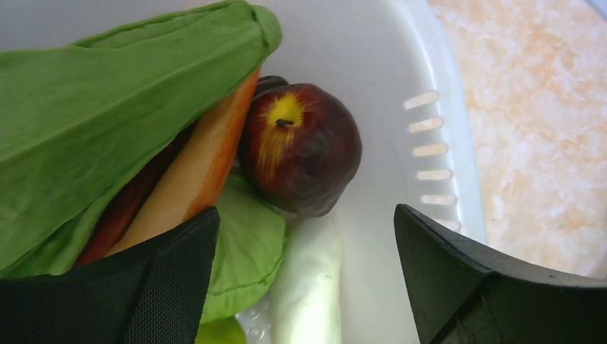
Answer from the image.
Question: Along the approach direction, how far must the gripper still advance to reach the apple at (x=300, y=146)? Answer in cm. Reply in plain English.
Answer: Counting only the direction the gripper points, the apple at (x=300, y=146) is ahead of the jaw tips by 3.2 centimetres.

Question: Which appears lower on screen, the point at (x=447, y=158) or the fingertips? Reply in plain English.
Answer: In the camera image, the fingertips appear lower than the point at (x=447, y=158).

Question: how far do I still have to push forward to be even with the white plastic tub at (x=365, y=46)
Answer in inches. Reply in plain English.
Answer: The approach-axis offset between the TCP and the white plastic tub at (x=365, y=46) is 2.3 inches.

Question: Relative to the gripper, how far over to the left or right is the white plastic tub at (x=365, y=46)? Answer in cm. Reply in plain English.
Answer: In the left-right direction, the white plastic tub at (x=365, y=46) is displaced from the claw by 2.7 centimetres right.

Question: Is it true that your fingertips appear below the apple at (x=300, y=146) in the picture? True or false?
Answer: True.

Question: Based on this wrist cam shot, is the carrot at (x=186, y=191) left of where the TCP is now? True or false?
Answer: true

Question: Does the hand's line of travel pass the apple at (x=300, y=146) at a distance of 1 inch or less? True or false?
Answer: true

